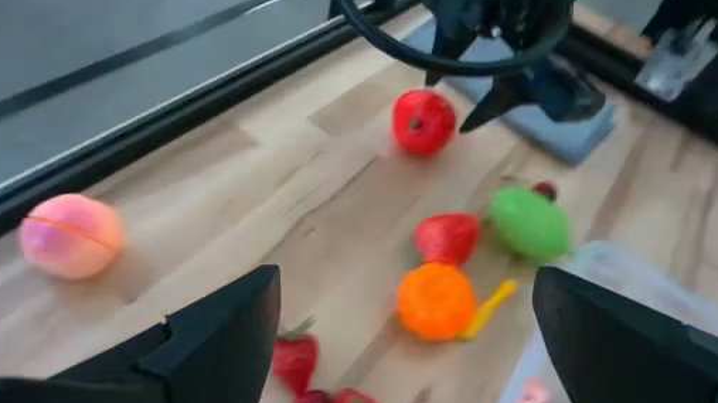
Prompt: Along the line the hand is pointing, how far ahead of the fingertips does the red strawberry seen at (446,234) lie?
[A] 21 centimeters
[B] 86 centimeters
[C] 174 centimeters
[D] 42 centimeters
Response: [A]

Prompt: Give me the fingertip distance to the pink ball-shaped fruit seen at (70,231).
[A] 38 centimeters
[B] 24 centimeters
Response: [B]

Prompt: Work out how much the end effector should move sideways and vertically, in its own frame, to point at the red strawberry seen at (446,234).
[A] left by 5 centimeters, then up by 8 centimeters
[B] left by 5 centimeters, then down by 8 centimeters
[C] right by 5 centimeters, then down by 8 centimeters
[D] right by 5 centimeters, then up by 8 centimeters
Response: [C]

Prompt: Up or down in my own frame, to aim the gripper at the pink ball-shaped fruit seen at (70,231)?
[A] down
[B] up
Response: [A]

